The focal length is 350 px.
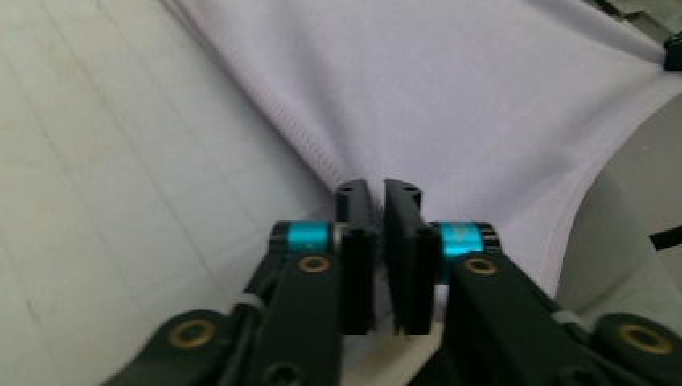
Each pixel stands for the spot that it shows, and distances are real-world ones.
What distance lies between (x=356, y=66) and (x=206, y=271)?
11.8 cm

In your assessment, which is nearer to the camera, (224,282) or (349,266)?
(349,266)

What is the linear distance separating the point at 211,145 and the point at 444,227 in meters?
0.092

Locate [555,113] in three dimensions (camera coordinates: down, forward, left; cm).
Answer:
(-4.7, 20.6, -12.7)

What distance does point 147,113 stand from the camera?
5.13 inches

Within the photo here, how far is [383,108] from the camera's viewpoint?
16.6cm

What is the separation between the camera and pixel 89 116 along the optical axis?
12.2cm

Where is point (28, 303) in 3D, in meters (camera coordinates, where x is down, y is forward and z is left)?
(0.028, 0.089, 0.080)

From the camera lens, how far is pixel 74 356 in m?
0.086

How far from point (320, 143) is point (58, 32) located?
4.52 inches

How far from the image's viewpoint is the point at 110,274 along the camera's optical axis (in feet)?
0.321

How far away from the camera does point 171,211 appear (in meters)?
0.113

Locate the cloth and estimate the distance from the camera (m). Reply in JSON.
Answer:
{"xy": [441, 82], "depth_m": 0.190}

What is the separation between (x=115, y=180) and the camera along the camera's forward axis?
0.369 feet

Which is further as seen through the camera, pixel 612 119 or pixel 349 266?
pixel 612 119

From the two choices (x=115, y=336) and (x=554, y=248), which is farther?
(x=554, y=248)

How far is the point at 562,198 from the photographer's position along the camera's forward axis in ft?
0.537

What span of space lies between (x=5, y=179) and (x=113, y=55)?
64 mm
